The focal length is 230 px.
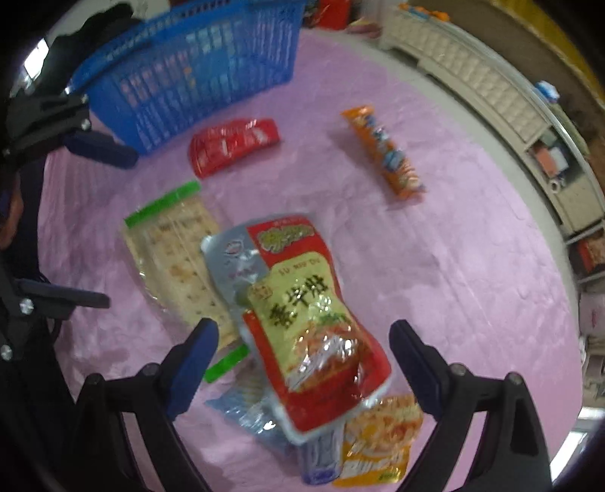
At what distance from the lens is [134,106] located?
13.4 centimetres

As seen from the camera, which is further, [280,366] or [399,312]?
[399,312]

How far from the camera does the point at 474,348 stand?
0.136m

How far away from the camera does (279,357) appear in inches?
4.50

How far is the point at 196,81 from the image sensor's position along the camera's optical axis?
0.158 meters

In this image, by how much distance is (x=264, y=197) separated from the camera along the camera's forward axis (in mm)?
167

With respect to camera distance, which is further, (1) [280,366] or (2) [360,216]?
(2) [360,216]

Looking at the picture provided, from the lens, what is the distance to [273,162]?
6.94 inches

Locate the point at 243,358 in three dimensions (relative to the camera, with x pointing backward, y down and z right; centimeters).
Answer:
(-13.4, 6.3, -3.8)

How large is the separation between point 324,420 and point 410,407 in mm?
66

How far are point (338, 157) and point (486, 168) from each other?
0.592ft

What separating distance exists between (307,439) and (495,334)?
0.169 meters

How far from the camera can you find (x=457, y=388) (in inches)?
2.22

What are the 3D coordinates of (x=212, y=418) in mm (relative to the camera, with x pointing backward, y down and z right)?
(-120, 107, -61)

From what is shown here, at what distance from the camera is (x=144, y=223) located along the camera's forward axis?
14.9 centimetres

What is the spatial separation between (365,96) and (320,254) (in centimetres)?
20.0

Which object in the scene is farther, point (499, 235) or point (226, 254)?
point (499, 235)
